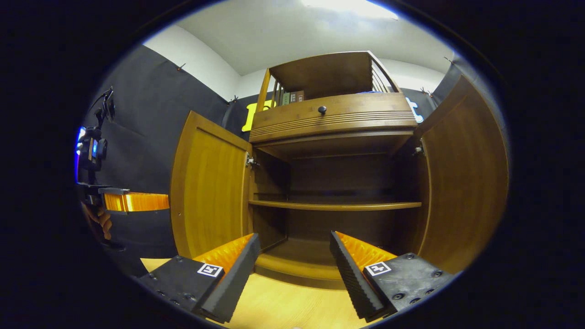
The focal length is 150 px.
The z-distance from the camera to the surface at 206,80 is 1.302 m.
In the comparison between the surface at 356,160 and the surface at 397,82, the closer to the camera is the surface at 356,160.
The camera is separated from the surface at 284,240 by 0.707 m.
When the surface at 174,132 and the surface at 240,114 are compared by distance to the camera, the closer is the surface at 174,132.
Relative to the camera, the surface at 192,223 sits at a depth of 0.261 m.
